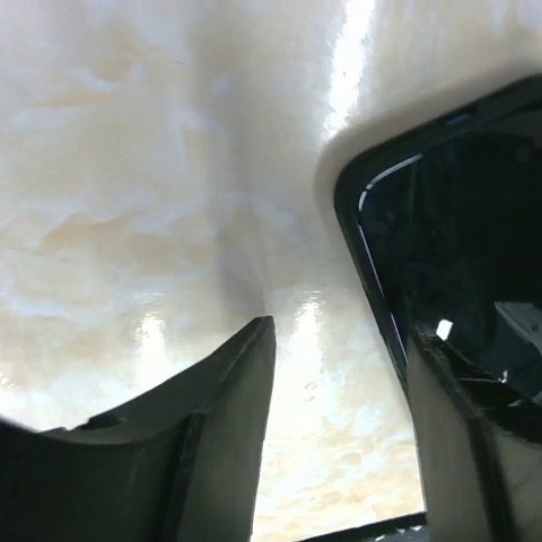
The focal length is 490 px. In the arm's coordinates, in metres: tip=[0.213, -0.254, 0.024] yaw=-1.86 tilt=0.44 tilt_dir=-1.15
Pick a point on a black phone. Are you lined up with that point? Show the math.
Black phone: at (463, 197)
Where the gripper would land: (323, 308)
Gap right in the picture ≈ 0.037 m
Gap up in the picture ≈ 0.040 m
Picture right, in the arm's axes = (cos(yaw), sin(yaw)) = (cos(-1.86), sin(-1.86)) = (-0.285, -0.958)
Picture up, in the arm's axes = (-sin(yaw), cos(yaw)) = (0.958, -0.285)
Move = gap right × picture right + gap up × picture up = 0.037 × (-0.285, -0.958) + 0.040 × (0.958, -0.285) = (0.028, -0.047) m
New position = tip + move = (0.213, -0.254) + (0.028, -0.047) = (0.241, -0.301) m
Length of the move = √(0.028² + (-0.047)²) = 0.055 m
Lined up (within 0.02 m)? 0.055 ≥ 0.02, so no
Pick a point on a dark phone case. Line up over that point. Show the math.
Dark phone case: at (539, 87)
Where the gripper would land: (323, 308)
Gap right in the picture ≈ 0.058 m
Gap up in the picture ≈ 0.067 m
Picture right, in the arm's axes = (cos(yaw), sin(yaw)) = (cos(-1.86), sin(-1.86)) = (-0.285, -0.958)
Picture up, in the arm's axes = (-sin(yaw), cos(yaw)) = (0.958, -0.285)
Move = gap right × picture right + gap up × picture up = 0.058 × (-0.285, -0.958) + 0.067 × (0.958, -0.285) = (0.048, -0.075) m
New position = tip + move = (0.213, -0.254) + (0.048, -0.075) = (0.261, -0.329) m
Length of the move = √(0.048² + (-0.075)²) = 0.089 m
Already lined up (within 0.02 m)? 0.089 ≥ 0.02, so no
